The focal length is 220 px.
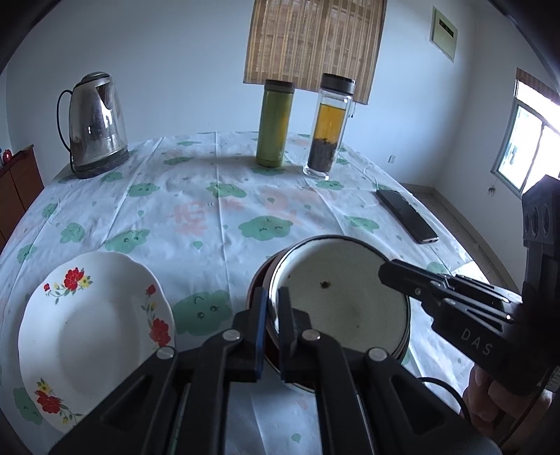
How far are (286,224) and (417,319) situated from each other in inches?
8.52

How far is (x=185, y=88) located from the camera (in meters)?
1.206

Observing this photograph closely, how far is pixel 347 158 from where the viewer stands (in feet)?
1.867

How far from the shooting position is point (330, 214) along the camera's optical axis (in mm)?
323

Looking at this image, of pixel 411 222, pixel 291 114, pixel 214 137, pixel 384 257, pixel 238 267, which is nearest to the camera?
pixel 384 257

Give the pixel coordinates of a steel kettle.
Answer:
[95, 123]

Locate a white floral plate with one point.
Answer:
(88, 333)

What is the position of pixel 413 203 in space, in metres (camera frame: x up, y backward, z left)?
(0.086, -0.426, -0.331)

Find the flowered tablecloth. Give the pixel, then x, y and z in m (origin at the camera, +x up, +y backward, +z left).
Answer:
[210, 210], at (0.041, -0.296, 0.091)

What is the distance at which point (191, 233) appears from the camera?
0.846 feet

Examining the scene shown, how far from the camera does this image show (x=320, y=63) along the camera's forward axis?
4.283ft

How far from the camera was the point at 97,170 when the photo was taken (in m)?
0.347

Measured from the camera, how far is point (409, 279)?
0.125 meters

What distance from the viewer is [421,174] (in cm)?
233.8

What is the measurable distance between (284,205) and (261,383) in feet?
0.827

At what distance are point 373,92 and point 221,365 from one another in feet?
7.479

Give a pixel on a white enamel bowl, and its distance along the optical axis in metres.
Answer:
(343, 301), 0.166 metres

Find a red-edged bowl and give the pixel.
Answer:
[257,287]

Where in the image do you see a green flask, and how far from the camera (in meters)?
[275, 123], 0.375 meters

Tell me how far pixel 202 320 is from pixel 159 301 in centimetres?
5.1

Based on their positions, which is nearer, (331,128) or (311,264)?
(311,264)

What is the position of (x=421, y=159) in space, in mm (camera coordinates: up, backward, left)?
(1043, -2163, -1921)

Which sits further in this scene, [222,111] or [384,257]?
[222,111]
